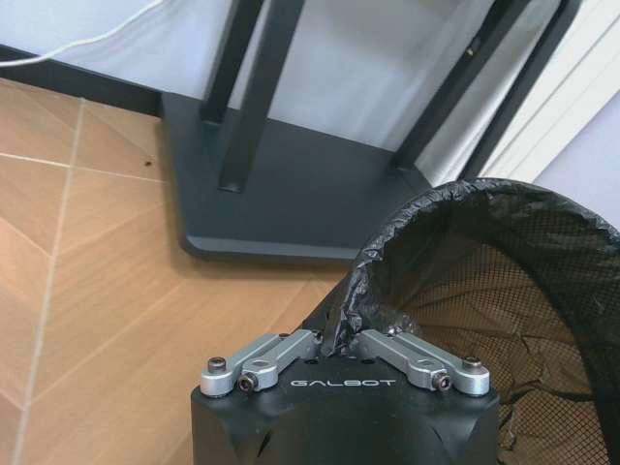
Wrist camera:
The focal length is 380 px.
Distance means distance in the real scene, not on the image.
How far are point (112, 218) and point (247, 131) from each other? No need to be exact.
It's about 25 cm.
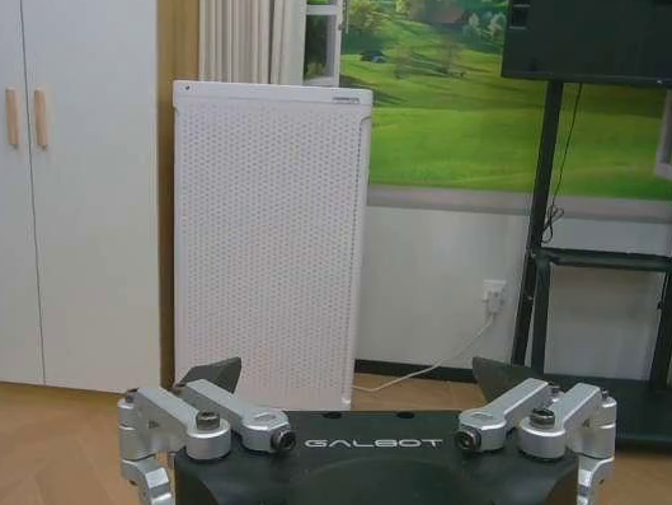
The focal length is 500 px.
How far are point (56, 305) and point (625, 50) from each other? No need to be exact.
It's about 192 cm.
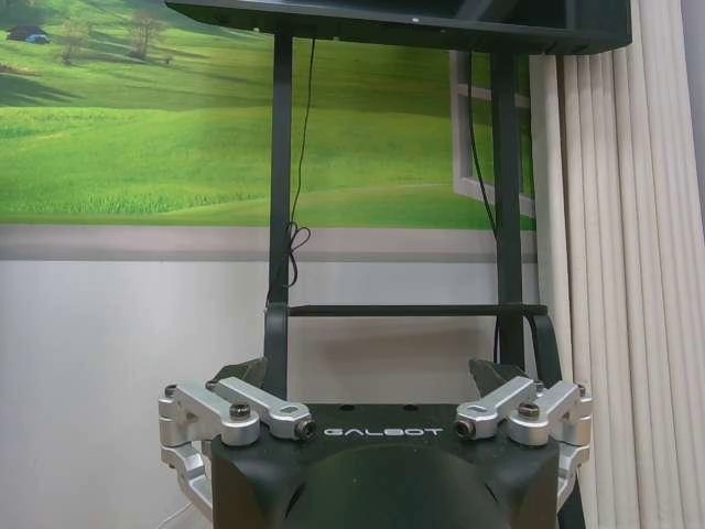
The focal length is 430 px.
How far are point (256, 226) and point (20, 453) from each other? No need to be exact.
It's about 72 cm.
